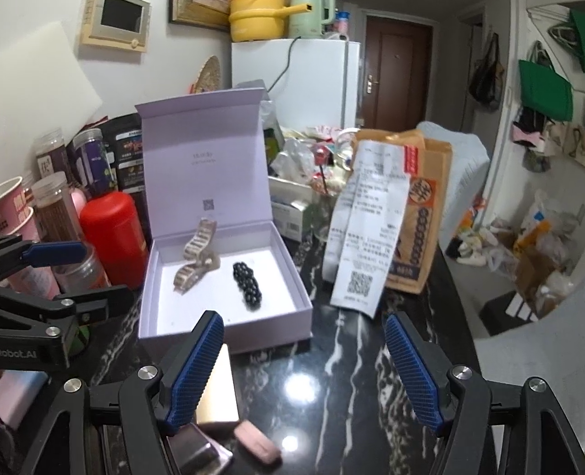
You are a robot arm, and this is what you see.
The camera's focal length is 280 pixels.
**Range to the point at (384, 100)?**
342 cm

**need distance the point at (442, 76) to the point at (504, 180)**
208 cm

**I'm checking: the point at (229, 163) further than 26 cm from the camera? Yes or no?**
Yes

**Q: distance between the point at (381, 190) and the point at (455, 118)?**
316 cm

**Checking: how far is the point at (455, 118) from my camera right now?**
266 cm

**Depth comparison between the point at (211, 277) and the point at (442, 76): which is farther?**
The point at (442, 76)

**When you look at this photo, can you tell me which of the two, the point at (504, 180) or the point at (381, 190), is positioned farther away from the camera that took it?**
The point at (504, 180)

